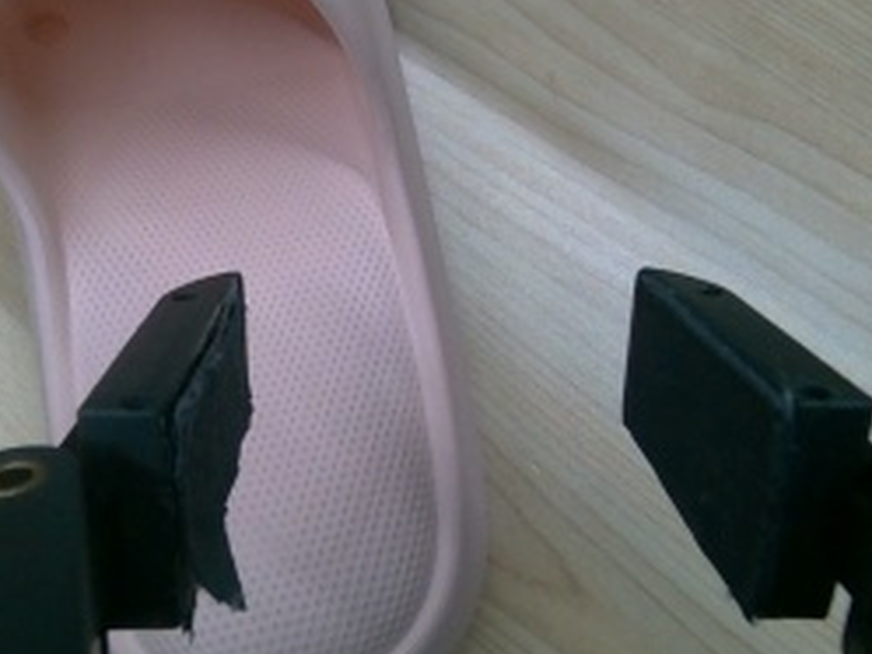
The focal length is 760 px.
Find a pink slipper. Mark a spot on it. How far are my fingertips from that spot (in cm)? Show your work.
Where the fingertips would meet: at (437, 316), depth ≈ 11.2 cm
Pink slipper: at (148, 36), depth ≈ 19.2 cm
Forward = object depth − fingertip depth = 19.2 − 11.2 = 8.0 cm
Right of the fingertips ≈ -6.6 cm
Down from the fingertips ≈ -6.6 cm
Straight-line distance = √(forward² + right² + down²) = √(8.0² + (-6.6)² + (-6.6)²) = 12.3 cm
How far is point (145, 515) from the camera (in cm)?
6.9
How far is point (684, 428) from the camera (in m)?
0.088
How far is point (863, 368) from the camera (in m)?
0.182
